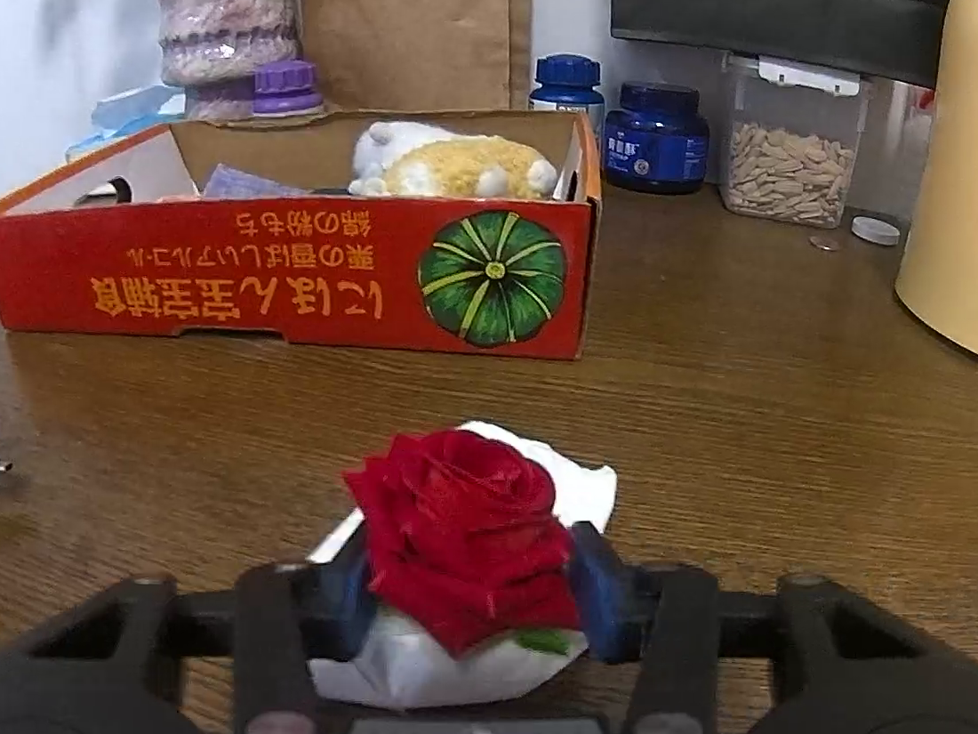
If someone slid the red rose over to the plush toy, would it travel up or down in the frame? up
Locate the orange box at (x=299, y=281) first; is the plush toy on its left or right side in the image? right
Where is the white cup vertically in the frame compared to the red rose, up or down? down
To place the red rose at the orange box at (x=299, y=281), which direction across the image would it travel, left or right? left
